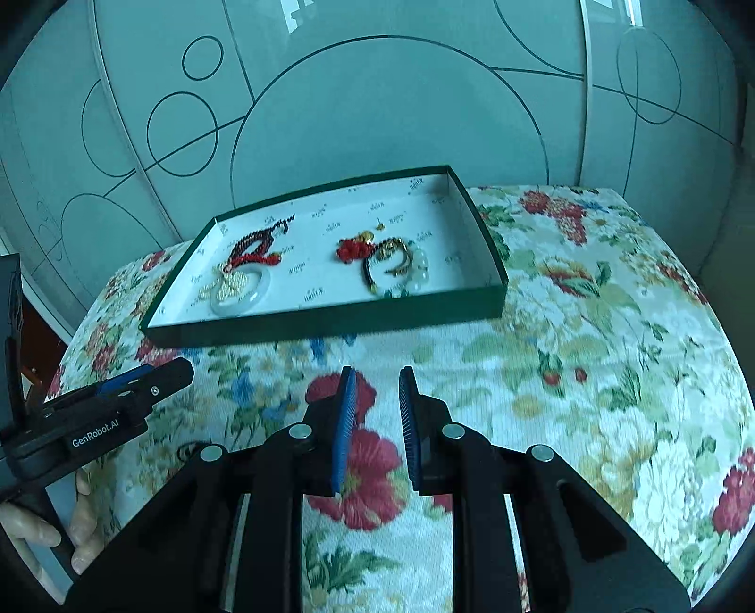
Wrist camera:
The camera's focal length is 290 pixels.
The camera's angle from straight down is 44 degrees.
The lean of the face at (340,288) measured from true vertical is 89 degrees.
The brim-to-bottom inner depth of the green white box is 33 mm.
